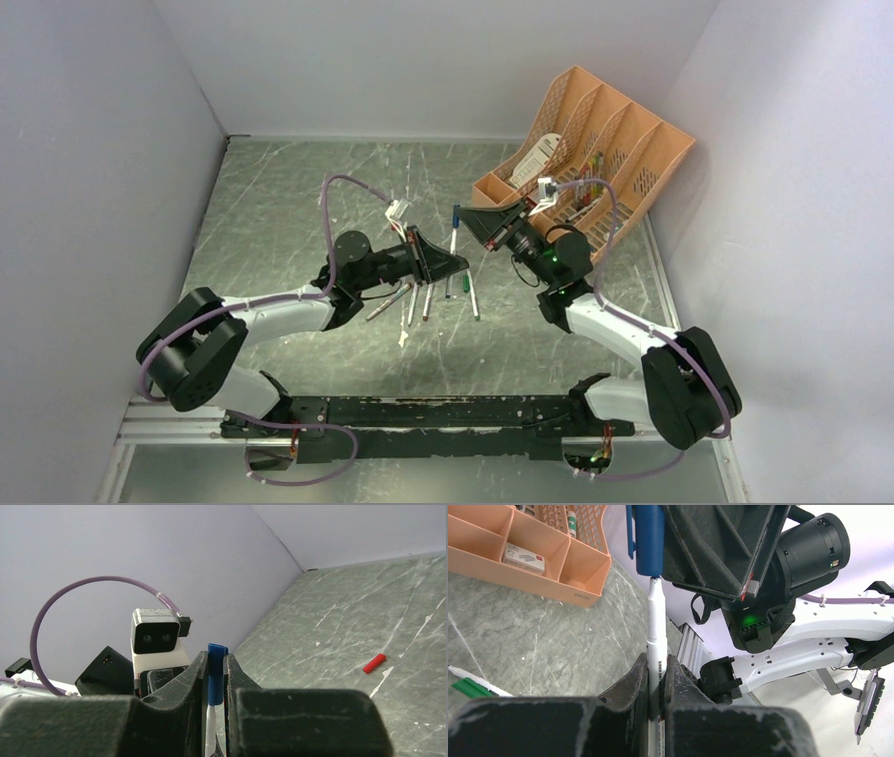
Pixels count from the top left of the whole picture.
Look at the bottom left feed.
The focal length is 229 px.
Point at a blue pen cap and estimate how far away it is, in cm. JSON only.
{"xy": [215, 678], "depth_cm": 14.9}
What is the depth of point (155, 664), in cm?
22.6
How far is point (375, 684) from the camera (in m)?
0.371
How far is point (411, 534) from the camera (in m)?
0.500
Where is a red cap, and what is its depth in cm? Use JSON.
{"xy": [374, 663], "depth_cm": 38.9}
